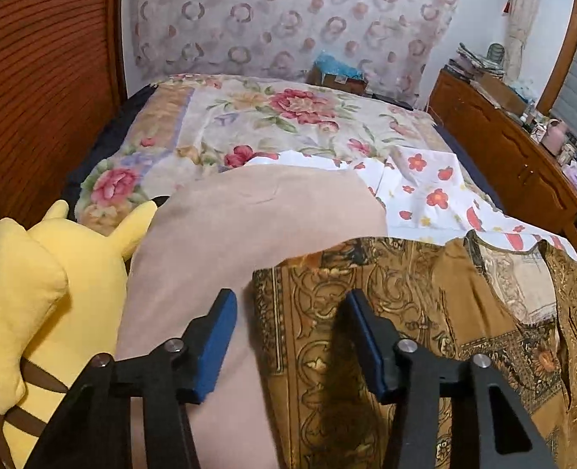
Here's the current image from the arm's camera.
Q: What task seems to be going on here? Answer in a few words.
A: Handling cloth on a bed
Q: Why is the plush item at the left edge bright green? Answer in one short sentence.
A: The plush item at the left edge is yellow, not green.
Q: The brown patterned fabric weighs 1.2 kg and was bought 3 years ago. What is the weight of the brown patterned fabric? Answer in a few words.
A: 1.2 kg
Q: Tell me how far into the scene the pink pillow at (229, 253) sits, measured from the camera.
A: Maybe 5.1 inches.
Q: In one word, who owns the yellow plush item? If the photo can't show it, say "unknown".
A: Unknown
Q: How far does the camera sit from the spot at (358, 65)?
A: The depth is 58.3 inches.
